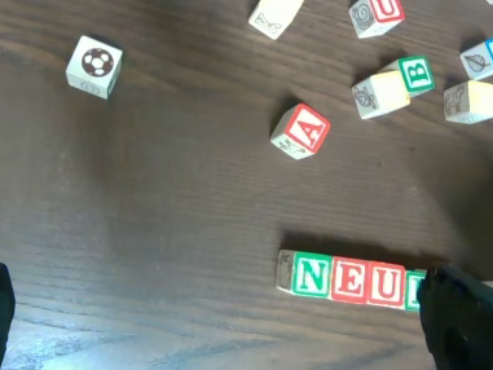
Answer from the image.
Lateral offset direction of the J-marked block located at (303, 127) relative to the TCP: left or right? right
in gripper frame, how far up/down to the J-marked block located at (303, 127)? 2.3 in down
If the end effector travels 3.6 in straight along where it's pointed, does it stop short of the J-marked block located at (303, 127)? yes
